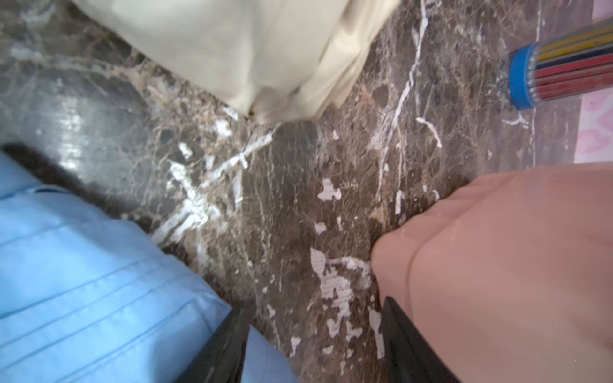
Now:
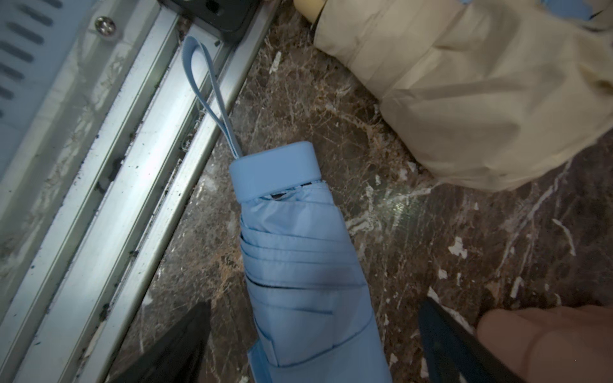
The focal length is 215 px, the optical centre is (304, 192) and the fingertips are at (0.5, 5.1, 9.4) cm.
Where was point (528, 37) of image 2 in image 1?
out of view
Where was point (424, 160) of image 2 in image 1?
[226, 100]
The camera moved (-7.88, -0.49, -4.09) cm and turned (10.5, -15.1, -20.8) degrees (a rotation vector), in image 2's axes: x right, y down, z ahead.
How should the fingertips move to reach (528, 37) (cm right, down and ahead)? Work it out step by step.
Match in image 1: out of view, so can't triangulate
Estimated depth ≈ 8.5 cm
Right of the camera ≈ 8.9 cm
Down from the camera ≈ -5.7 cm
Offset = (right, down, depth) − fingertips = (8.9, -5.7, 8.5) − (0.5, 5.1, 9.4) = (8.4, -10.8, -0.9) cm
Between the fingers? no
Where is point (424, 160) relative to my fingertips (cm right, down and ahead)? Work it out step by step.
Match in image 1: (226, 100)
Lens distortion: small
With the camera's turn undone = (226, 100) rotated by (-10.5, 15.1, 20.8) degrees = (314, 136)
Disparity in x = 314 − 424 = -110 px
Pixels from centre = 314 − 304 = 10 px
Depth = (focal length × move right − pixels from centre × move ahead) / disparity = (215 × (-7.88) − 10 × (-4.09)) / (-110) = (-1694.2 − (-40.9)) / (-110) = -1653.3 / (-110) = 15.0 cm
Right of the camera = (x − centre x) × depth / focal length = (424 − 304) × 15.0 / 215 = 8.4 cm
Down from the camera = (y − centre y) × depth / focal length = (160 − 192) × 15.0 / 215 = -2.2 cm
Offset = (right, down, depth) − fingertips = (8.4, -2.2, 15.0) − (0.5, 5.1, 9.4) = (7.9, -7.3, 5.6) cm
Between the fingers? no
